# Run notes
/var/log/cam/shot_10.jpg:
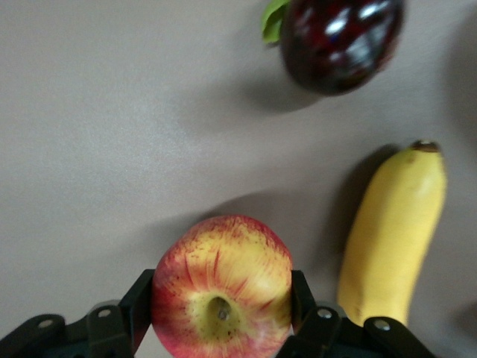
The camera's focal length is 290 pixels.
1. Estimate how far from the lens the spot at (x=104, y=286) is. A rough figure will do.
Roughly 0.21 m.
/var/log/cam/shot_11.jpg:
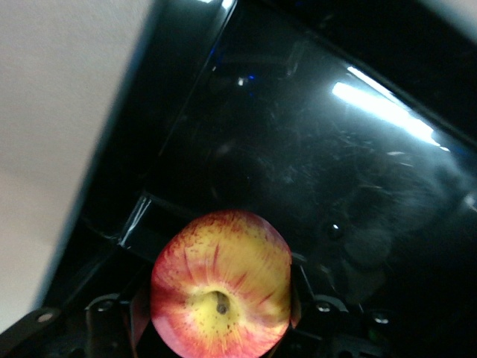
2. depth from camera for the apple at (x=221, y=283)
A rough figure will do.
Roughly 0.12 m.
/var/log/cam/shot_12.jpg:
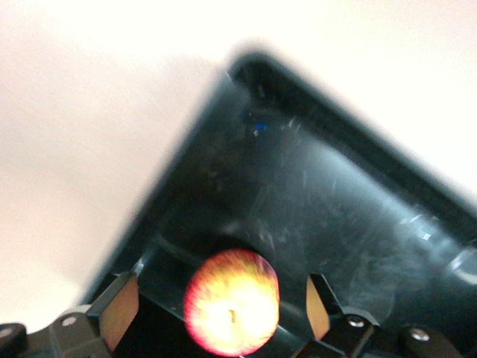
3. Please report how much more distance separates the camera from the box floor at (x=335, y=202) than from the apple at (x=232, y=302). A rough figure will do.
Roughly 0.05 m.
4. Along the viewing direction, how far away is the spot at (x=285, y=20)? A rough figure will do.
Roughly 0.21 m.
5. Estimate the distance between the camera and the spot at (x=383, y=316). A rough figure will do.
Roughly 0.25 m.
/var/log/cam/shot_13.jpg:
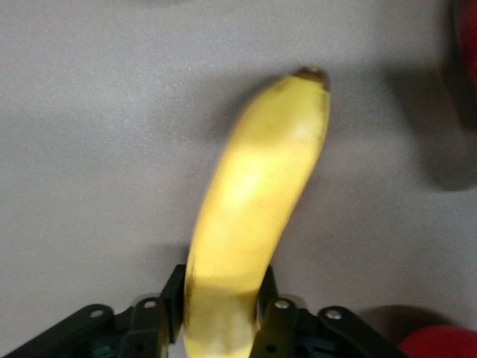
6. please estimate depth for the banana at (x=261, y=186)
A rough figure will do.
Roughly 0.11 m.
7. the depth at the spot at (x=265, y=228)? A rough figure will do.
Roughly 0.11 m.
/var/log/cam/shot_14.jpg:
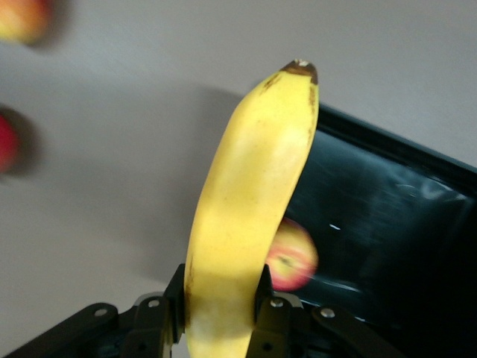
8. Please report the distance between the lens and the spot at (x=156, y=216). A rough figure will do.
Roughly 0.35 m.
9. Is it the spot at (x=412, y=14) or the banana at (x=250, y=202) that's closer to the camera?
The banana at (x=250, y=202).
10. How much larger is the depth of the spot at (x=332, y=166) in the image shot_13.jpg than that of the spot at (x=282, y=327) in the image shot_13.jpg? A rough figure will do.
Roughly 0.04 m.
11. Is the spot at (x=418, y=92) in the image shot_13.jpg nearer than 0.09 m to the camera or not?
Nope.
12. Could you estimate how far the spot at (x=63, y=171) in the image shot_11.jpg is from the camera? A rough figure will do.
Roughly 0.23 m.
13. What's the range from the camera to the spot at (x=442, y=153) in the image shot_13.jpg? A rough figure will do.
Roughly 0.14 m.
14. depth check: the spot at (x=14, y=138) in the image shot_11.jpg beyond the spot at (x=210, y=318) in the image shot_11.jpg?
Yep.
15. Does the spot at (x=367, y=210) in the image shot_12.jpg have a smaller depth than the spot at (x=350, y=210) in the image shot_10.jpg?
Nope.
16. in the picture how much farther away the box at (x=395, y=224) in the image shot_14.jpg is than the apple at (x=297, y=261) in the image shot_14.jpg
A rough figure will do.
Roughly 0.07 m.
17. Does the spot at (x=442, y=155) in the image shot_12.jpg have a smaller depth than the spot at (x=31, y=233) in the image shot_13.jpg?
Nope.
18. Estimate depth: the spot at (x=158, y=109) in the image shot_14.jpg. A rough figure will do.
Roughly 0.32 m.
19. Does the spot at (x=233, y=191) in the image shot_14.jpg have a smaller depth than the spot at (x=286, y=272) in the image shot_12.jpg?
Yep.
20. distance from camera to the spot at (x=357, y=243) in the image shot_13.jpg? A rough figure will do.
Roughly 0.15 m.
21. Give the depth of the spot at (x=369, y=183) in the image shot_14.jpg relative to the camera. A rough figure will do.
Roughly 0.35 m.
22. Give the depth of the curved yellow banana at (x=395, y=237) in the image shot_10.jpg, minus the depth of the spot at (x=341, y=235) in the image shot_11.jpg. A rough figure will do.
-0.07 m.
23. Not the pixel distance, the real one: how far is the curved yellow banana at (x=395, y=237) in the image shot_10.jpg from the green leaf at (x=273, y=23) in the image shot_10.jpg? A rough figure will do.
Roughly 0.13 m.
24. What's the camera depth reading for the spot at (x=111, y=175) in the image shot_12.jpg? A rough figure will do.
Roughly 0.25 m.
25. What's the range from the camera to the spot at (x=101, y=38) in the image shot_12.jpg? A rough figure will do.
Roughly 0.23 m.
